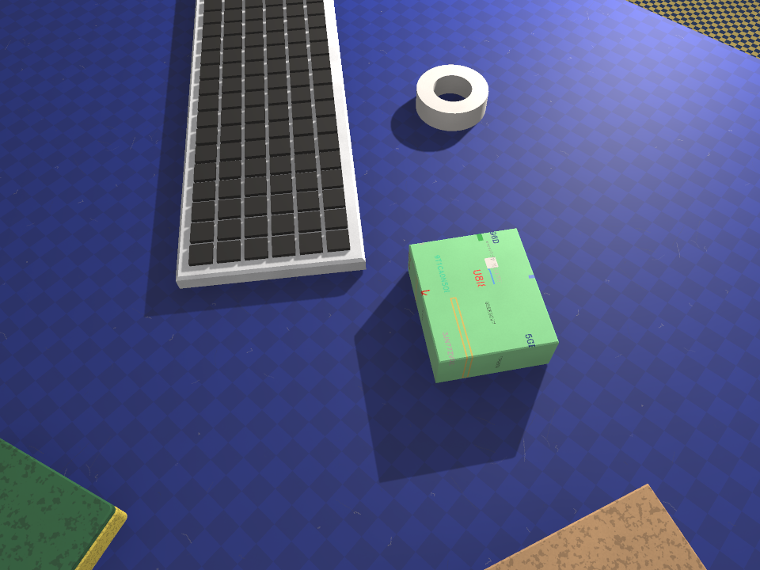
What depth would a depth sensor at the camera report for the spot at pixel [398, 282]? 434 millimeters
How much farther off is the spot at pixel [229, 5] than the box at [480, 305]? 191 millimeters
The keyboard at [267, 147] or the spot at pixel [488, 299]: which one is nearer the camera? the spot at pixel [488, 299]
distance camera the spot at pixel [188, 222] 447 millimeters
How far away from the viewer does the spot at pixel [548, 430] sit? 376 millimeters
Distance from camera to the spot at pixel [753, 274]: does it exceed 200 millimeters? yes
need distance the box at [480, 305] to the keyboard at [267, 147] 216 millimeters
Please tell me the depth of the spot at pixel [22, 292] as seen from the camera. 434 millimeters
